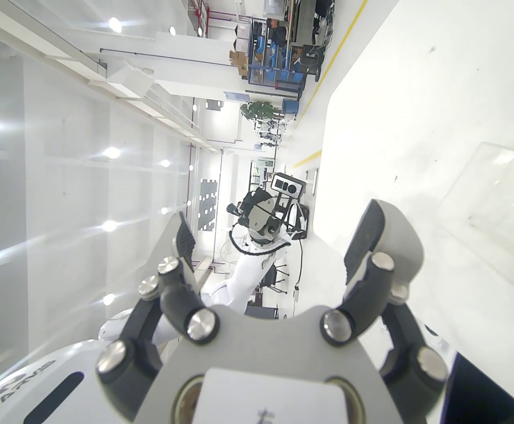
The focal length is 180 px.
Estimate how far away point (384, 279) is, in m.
0.066
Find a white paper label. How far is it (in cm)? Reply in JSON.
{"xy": [231, 396], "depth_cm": 4.2}
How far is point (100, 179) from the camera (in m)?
4.289
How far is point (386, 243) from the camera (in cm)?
8.3
